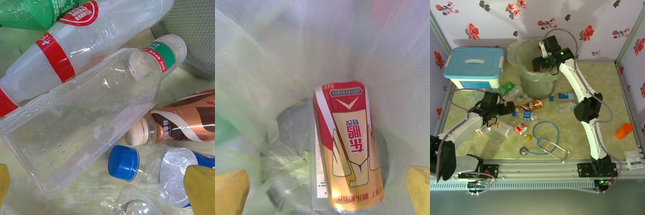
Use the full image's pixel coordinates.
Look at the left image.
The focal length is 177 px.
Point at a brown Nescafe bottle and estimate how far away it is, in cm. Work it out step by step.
Location: (197, 118)
Endpoints: (178, 100), (185, 141)
Apparent size = sqrt((185 - 178)^2 + (141 - 100)^2) = 42 px
True size: about 4.5 cm
Distance = focal length * true size / apparent size = 177 * 4.5 / 42 = 19.0 cm
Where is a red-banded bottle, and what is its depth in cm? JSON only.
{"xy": [60, 56], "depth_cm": 14.3}
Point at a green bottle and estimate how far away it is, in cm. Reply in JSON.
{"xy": [27, 11], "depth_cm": 14.3}
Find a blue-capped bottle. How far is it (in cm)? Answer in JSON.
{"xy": [170, 166], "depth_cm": 15.8}
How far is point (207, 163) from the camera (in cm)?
16.3
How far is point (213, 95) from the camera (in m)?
0.19
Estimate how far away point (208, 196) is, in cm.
7.5
